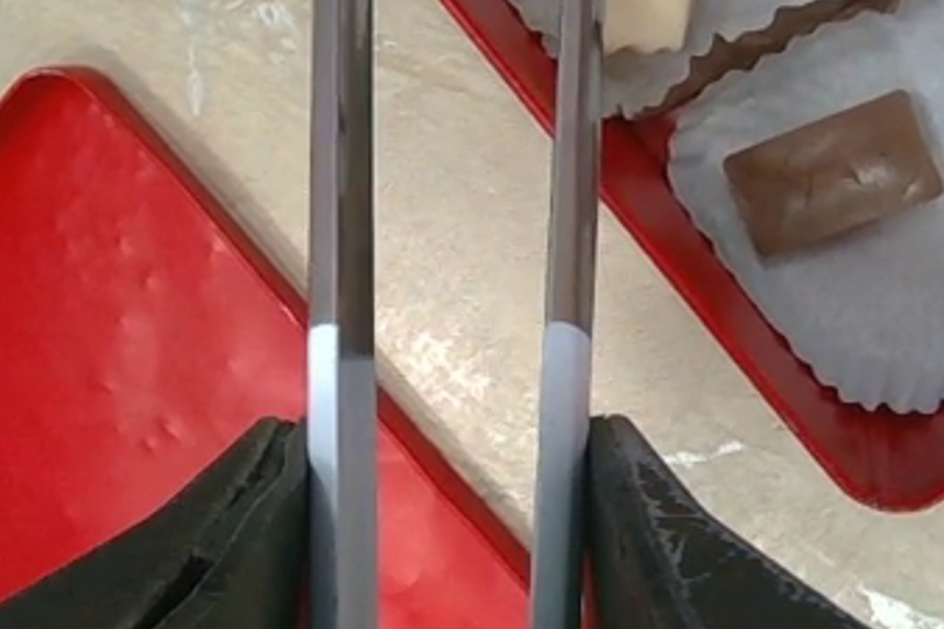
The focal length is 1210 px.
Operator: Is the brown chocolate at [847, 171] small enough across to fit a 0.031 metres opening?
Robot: Yep.
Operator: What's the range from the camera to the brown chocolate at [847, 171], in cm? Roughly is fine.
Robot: It's 22 centimetres away.
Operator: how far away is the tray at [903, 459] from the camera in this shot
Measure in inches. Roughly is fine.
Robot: Roughly 8 inches from the viewpoint.
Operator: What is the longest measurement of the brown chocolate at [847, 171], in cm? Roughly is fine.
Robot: It comes to about 4 centimetres.
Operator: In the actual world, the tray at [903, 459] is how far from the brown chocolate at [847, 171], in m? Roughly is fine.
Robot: I get 0.05 metres.
